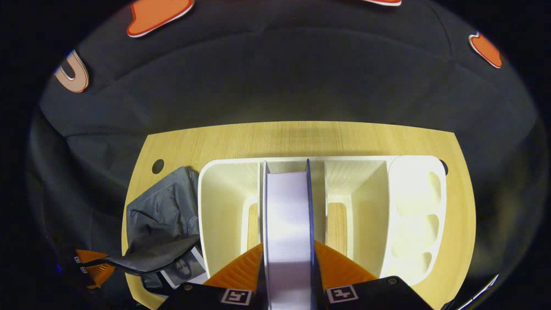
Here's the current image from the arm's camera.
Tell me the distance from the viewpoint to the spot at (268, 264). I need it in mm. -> 99
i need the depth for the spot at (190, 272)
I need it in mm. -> 265
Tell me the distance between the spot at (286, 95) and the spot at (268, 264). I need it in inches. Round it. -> 13
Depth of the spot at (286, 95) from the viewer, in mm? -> 343
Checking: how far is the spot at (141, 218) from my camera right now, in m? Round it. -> 0.32
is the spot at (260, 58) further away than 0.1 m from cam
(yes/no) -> yes
